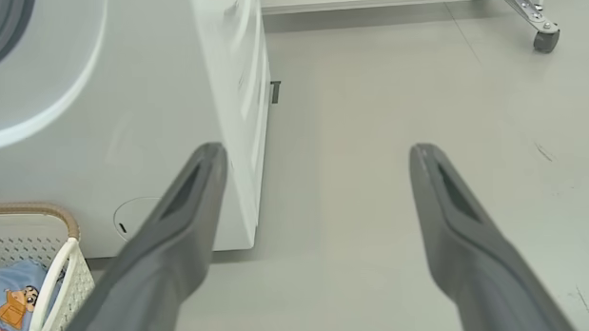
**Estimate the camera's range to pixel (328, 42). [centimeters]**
110.2cm

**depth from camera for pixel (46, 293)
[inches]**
17.0in

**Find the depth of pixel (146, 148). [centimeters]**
49.9cm

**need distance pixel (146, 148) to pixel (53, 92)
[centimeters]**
10.3cm

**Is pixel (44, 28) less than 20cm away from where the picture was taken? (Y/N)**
N

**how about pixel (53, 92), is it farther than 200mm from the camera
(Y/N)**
Y

